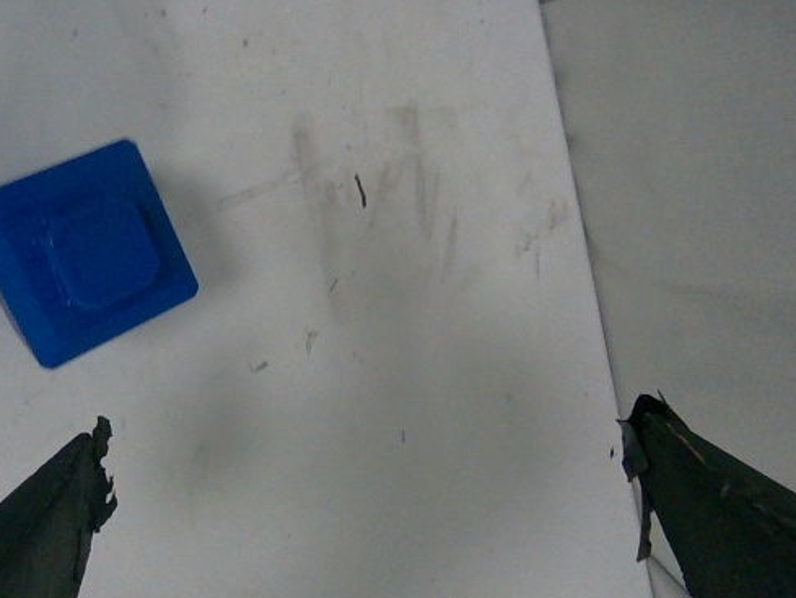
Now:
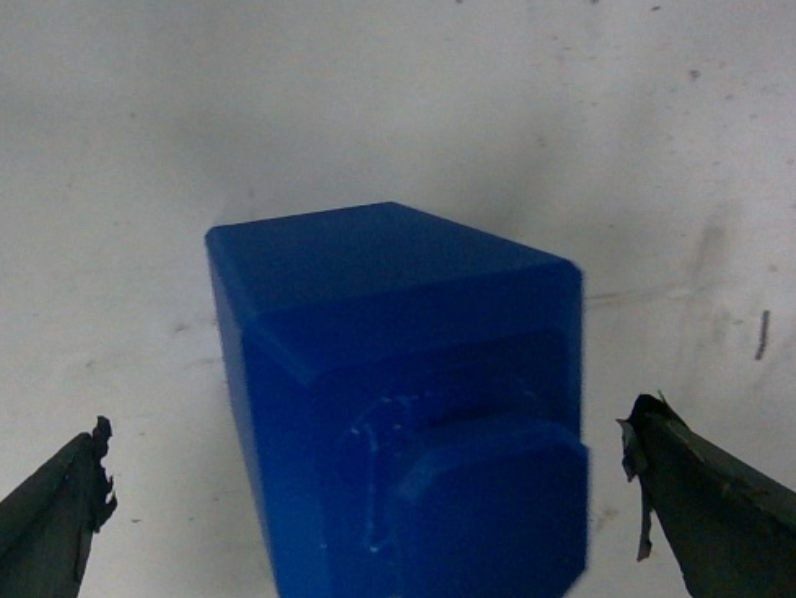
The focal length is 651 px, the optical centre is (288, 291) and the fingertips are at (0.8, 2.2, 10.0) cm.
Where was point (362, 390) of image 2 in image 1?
[29, 221]
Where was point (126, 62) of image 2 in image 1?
out of view
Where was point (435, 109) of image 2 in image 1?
[85, 101]
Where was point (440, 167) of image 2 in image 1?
[102, 135]
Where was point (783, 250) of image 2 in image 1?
[349, 134]
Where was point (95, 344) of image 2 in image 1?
out of view
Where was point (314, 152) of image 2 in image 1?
[14, 146]
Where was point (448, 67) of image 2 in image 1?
[84, 74]
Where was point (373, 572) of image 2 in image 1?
[73, 317]
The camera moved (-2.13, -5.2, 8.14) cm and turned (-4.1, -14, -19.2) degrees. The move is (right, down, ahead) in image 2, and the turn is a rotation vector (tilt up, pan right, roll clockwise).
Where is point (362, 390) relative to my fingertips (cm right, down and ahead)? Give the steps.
In image 1: (29, 221)
Lens distortion: small
Without the rotation = (29, 221) rotated by (4.1, 14, 19.2) degrees = (238, 127)
Shift in y = 127 - 390 = -263 px
Pixels from centre = 127 - 291 = -164 px
Depth = (focal length * move down - pixels from centre * move ahead) / shift = (651 * (-5.2) - (-164) * 8.14) / (-263) = (-3385.2 - (-1334.96)) / (-263) = -2050.24 / (-263) = 7.8 cm
Right of the camera = (x - centre x) * depth / focal length = (362 - 288) * 7.8 / 651 = 0.9 cm
Down from the camera = (y - centre y) * depth / focal length = (390 - 291) * 7.8 / 651 = 1.2 cm
Offset = (right, down, depth) - fingertips = (0.9, 1.2, 7.8) - (0.8, 2.2, 10.0) = (0.1, -1.0, -2.2) cm
Between the fingers? no
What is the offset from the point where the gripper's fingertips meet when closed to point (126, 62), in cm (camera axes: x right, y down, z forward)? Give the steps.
In image 1: out of view, so can't triangulate
Depth by eye ~ 13.2 cm
Right of the camera = (x - centre x) * depth / focal length = (126 - 288) * 13.2 / 651 = -3.3 cm
Down from the camera = (y - centre y) * depth / focal length = (62 - 291) * 13.2 / 651 = -4.6 cm
Offset = (right, down, depth) - fingertips = (-3.3, -4.6, 13.2) - (0.8, 2.2, 10.0) = (-4.1, -6.8, 3.2) cm
Between the fingers? no
